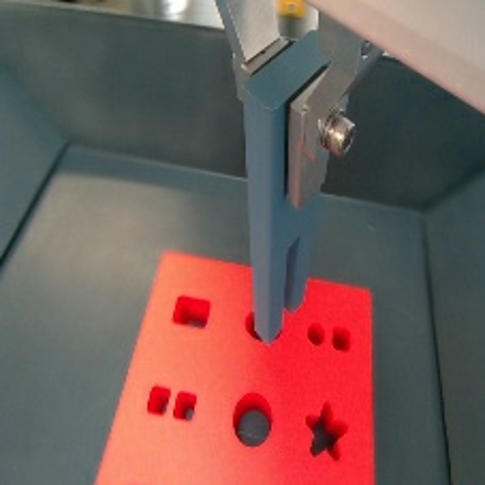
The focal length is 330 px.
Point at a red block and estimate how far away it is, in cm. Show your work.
Pixel: (197, 366)
Endpoints: (127, 381), (370, 381)
Apparent span = 370 - 127 = 243 px
True span ~ 22.5 cm
Depth = focal length * true span / apparent span = 330 * 22.5 / 243 = 30.6 cm
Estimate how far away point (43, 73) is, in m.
0.435
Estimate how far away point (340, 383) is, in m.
0.310
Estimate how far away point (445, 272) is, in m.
0.399
